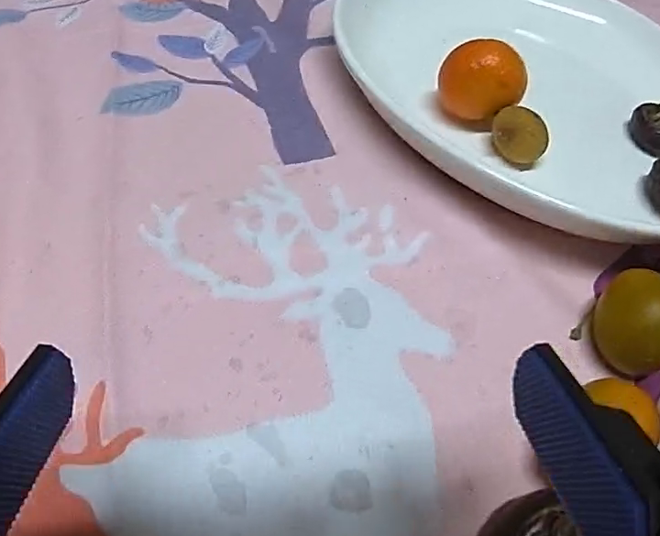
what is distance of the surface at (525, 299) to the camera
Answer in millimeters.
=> 211mm
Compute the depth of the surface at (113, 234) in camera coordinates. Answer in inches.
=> 8.1in
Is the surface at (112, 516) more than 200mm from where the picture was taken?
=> no
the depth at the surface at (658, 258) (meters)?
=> 0.213m
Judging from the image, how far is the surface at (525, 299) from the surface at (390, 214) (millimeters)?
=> 65mm
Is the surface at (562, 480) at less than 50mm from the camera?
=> no
